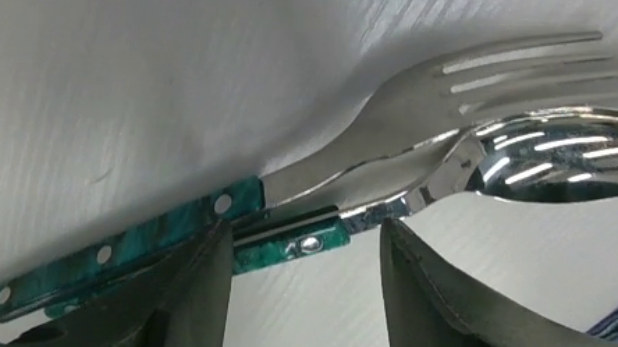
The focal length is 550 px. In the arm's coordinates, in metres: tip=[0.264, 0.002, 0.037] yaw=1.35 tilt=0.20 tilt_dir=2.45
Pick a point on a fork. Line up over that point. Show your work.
Fork: pixel (283, 215)
Spot straight below the gripper: (300, 202)
Error right in the picture ≈ -0.005 m
Error up in the picture ≈ -0.009 m
Picture right, in the arm's axes = (cos(yaw), sin(yaw)) = (cos(1.35), sin(1.35)) = (0.219, 0.976)
Picture up, in the arm's axes = (-sin(yaw), cos(yaw)) = (-0.976, 0.219)
Move = error right * picture right + error up * picture up = -0.005 * (0.219, 0.976) + (-0.009) * (-0.976, 0.219) = (0.008, -0.007) m
New position = tip + move = (0.264, 0.002) + (0.008, -0.007) = (0.272, -0.005) m
Distance to move = sqrt(0.008^2 + (-0.007)^2) = 0.011 m
Lined up before moving (within 0.02 m)? 0.011 < 0.02, so yes
